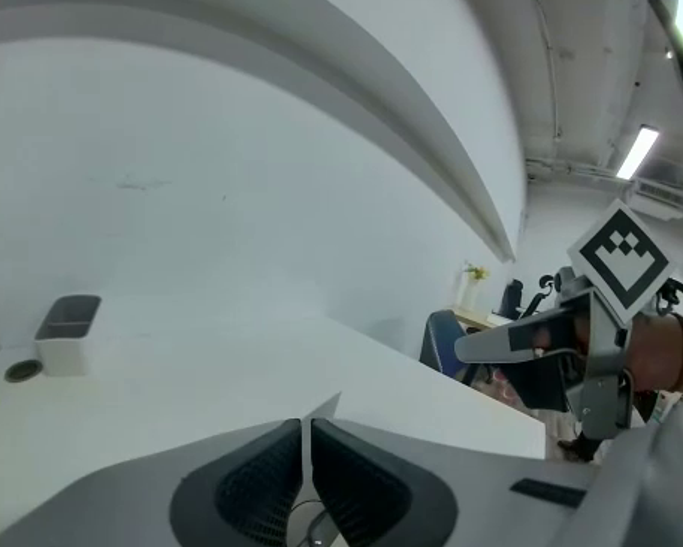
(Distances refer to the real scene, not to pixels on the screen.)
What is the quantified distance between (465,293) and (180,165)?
1830 mm

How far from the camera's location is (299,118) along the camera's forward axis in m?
0.502

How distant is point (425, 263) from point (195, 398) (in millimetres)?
1122

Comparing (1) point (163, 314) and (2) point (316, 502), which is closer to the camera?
(2) point (316, 502)

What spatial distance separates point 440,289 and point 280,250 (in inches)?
45.48

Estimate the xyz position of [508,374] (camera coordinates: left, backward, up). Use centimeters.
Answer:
(-16.2, -17.8, -8.8)

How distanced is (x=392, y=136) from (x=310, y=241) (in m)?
0.507

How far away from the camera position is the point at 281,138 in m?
0.481

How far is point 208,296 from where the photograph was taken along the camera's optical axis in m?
0.427

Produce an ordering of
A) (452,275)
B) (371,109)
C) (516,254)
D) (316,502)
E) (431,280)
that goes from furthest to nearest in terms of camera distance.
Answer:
(516,254), (452,275), (431,280), (371,109), (316,502)

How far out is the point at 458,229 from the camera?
1.403 metres

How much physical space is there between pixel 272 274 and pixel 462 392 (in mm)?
485

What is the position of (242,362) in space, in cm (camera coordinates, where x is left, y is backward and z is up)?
(16.6, -33.7, -14.8)

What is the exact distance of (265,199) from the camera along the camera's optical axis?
19.08 inches

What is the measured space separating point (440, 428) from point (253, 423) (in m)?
0.254

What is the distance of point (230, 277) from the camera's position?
0.458 metres

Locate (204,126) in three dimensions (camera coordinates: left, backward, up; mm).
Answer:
(251, -359, 296)

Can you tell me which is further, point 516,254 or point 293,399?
point 516,254

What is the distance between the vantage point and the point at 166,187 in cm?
33.5

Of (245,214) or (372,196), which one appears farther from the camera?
(372,196)

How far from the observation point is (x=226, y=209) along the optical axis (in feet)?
1.399

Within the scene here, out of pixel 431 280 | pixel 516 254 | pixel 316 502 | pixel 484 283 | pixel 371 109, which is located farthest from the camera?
pixel 516 254

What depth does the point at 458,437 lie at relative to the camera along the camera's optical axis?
247 mm
